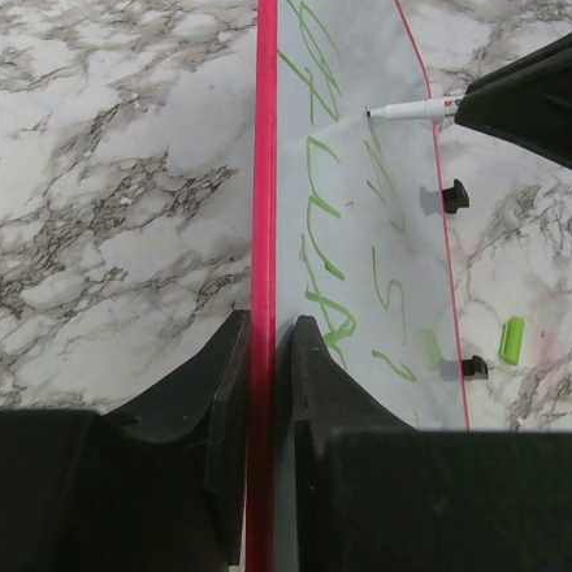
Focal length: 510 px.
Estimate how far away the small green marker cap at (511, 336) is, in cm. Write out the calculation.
Actual span ≈ 4.0 cm
Endpoints: (508, 362), (514, 317)
Span in the image = √((514 - 508)² + (362 - 317)²) = 45 px
Distance from the camera = focal length · actual span / span in the image = 510 · 4.0 / 45 = 45.3 cm
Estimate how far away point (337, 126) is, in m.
0.21
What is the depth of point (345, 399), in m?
0.09
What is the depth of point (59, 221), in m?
0.36
